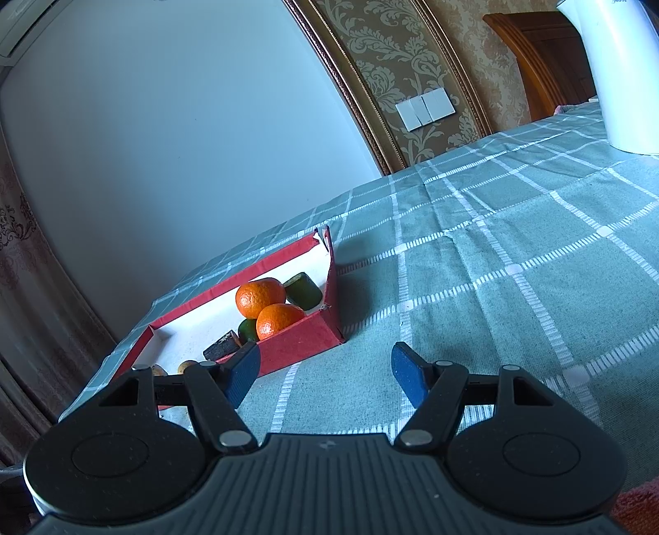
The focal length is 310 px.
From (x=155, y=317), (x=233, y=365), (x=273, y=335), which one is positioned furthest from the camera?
(x=155, y=317)

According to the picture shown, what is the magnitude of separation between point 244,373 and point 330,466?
6.8 centimetres

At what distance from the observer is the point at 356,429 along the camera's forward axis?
152mm

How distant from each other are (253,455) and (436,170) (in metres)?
0.540

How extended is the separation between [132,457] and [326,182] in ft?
3.030

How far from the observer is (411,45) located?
697mm

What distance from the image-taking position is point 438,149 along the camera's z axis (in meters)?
0.819

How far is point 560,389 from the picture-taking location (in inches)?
4.17

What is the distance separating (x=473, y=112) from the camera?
0.780m

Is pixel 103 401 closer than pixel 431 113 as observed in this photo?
Yes

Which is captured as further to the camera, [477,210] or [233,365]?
[477,210]

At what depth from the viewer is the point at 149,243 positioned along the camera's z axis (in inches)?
37.07

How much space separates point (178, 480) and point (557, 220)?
296 millimetres

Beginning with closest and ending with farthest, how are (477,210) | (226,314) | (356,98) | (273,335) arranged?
1. (273,335)
2. (477,210)
3. (226,314)
4. (356,98)

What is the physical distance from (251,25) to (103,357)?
132.7 centimetres

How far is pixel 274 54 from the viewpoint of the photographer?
0.746 meters

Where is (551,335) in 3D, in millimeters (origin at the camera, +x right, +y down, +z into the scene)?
(123, 33, 134)

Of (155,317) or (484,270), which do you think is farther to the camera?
(155,317)

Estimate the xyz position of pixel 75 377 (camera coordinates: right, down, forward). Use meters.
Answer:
(-0.936, 0.381, 0.822)

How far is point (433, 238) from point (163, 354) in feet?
1.247

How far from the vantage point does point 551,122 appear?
45.2 cm

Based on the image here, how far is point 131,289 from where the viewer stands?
995 mm

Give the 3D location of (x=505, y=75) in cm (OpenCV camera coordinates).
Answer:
(62.6, -69.9, 77.1)
